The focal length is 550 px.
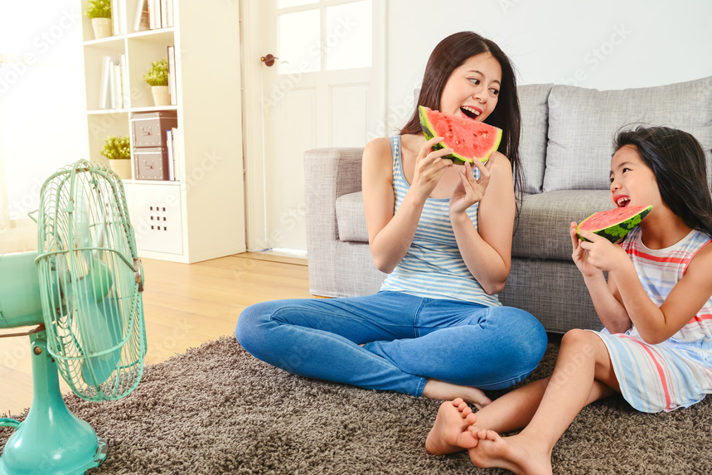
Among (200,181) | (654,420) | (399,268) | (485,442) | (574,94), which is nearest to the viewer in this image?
(485,442)

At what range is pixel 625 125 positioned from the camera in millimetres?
2300

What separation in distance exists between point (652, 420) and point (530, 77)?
215cm

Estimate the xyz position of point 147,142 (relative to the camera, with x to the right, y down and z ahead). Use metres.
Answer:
(-1.34, -0.61, 3.50)

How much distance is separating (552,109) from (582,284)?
1040 millimetres

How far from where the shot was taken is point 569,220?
1.85 meters

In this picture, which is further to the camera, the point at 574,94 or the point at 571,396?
the point at 574,94

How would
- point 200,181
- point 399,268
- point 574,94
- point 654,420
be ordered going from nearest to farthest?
point 654,420
point 399,268
point 574,94
point 200,181

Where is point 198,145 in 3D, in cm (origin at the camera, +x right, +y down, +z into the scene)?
(-100, -59, 347)

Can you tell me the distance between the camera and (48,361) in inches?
42.7

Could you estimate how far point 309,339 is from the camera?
141cm

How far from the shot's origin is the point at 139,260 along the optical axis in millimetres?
1019

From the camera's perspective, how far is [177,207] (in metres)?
3.44

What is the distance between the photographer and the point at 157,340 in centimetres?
199

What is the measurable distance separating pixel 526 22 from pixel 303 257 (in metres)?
1.98

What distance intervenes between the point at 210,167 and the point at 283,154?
522mm

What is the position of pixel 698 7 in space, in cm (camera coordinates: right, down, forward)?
(162, -109, 257)

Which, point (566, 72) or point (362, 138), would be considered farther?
point (362, 138)

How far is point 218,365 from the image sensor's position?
1669 millimetres

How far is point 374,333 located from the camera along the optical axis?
1.51m

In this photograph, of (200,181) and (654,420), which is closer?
(654,420)

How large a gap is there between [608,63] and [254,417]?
8.25 ft

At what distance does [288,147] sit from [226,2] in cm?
104
